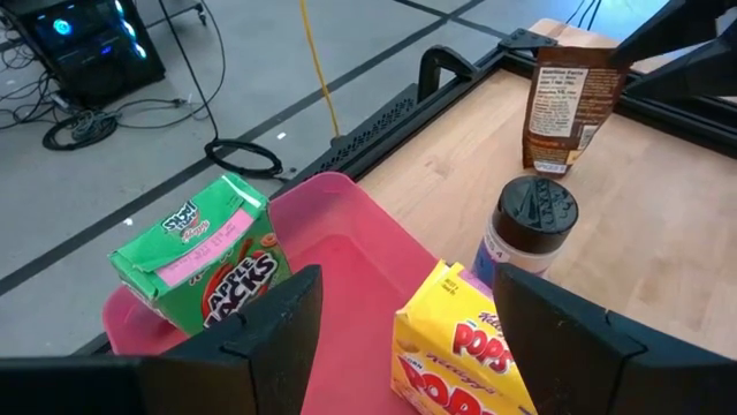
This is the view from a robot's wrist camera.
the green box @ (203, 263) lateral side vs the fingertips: left
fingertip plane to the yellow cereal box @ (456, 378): 3 centimetres
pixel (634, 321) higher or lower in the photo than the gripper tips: lower
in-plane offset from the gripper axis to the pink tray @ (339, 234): 4 centimetres left, 8 centimetres down
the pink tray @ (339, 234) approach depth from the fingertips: 21 centimetres
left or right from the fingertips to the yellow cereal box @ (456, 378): right
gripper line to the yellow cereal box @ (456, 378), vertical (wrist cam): 7 centimetres down
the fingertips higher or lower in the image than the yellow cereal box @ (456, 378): higher
